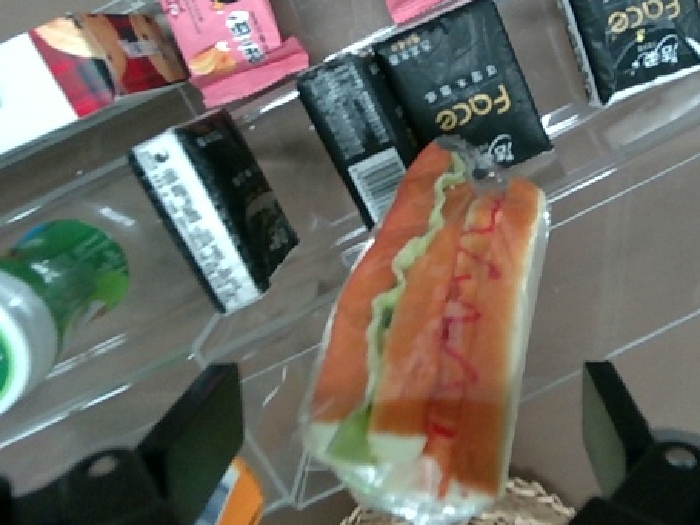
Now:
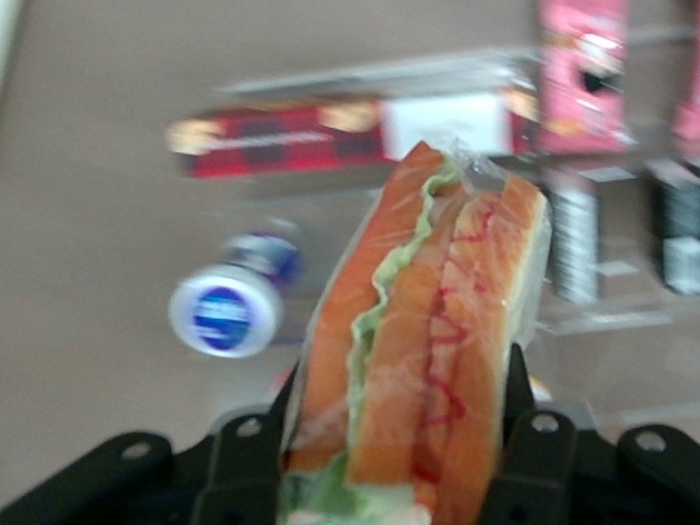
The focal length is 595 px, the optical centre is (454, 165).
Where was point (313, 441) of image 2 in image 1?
on the gripper
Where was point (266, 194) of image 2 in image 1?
out of view
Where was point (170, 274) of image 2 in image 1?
out of view
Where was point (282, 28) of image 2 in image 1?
out of view
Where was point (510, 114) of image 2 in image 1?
[58, 58]
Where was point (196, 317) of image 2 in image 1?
out of view
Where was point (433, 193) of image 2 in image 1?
moved
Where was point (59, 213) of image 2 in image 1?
out of view
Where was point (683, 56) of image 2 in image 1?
out of view
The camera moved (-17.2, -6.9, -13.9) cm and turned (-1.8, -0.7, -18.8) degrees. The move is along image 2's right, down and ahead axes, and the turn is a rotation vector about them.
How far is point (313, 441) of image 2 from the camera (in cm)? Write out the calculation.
Same point in image 1: it moves with the camera, so can't triangulate
Depth ≈ 11.8 cm
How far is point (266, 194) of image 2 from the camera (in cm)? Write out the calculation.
Same point in image 1: out of view, so can't triangulate
Depth ≈ 51.4 cm
